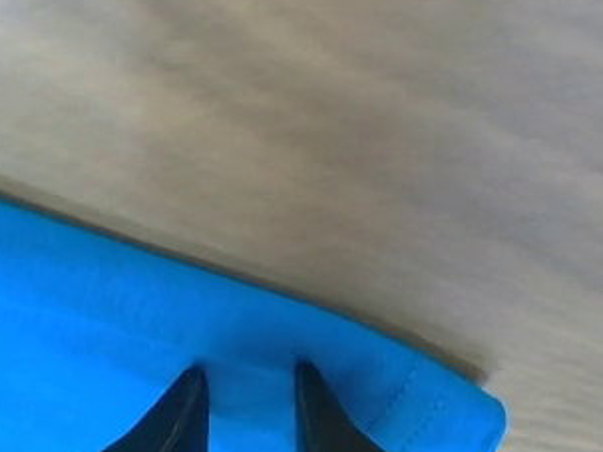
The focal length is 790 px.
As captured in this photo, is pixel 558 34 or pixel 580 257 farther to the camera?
pixel 580 257

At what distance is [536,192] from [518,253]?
0.040 ft

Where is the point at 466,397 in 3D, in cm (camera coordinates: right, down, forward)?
(3.2, 3.3, 15.0)

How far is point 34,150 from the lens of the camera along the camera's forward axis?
0.126 metres

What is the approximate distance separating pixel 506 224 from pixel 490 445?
4.9 centimetres

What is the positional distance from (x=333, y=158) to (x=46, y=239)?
0.165 feet

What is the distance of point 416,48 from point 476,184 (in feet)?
0.083

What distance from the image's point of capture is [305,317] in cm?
14.1

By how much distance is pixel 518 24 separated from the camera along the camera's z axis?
116 millimetres

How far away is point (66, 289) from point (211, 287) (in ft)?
0.083

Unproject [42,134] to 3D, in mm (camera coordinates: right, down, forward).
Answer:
(-41, -14, 124)

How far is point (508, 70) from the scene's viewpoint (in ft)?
0.394

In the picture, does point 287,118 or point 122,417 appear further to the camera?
point 122,417

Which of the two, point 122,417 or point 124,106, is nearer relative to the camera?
point 124,106

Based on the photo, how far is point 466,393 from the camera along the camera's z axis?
0.150 meters

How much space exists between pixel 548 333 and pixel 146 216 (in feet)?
0.251

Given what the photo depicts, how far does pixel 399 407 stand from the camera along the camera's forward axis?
0.149 m

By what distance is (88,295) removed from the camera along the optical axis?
0.136 meters

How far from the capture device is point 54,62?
4.66 inches

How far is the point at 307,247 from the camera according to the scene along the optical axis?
0.136m

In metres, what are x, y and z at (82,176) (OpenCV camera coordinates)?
(-0.036, -0.008, 0.128)
